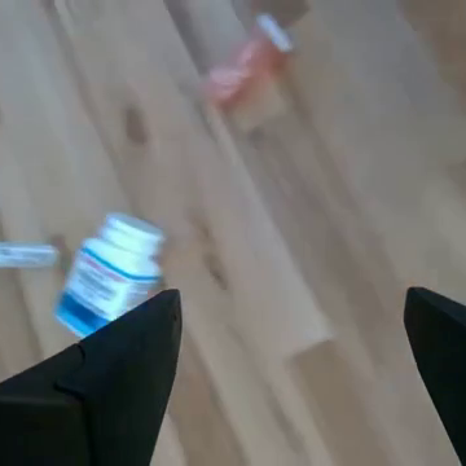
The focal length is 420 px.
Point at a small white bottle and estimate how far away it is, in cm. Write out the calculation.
Location: (114, 277)
Edge pixels: (65, 325), (154, 226)
Size in the image = sqrt((154 - 65)^2 + (325 - 226)^2) = 133 px
Physical size ≈ 9.0 cm
Distance = focal length * physical size / size in the image = 420 * 9.0 / 133 = 28.4 cm
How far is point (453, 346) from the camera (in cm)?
8.4
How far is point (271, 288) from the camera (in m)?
0.27
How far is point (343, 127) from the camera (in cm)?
26.3
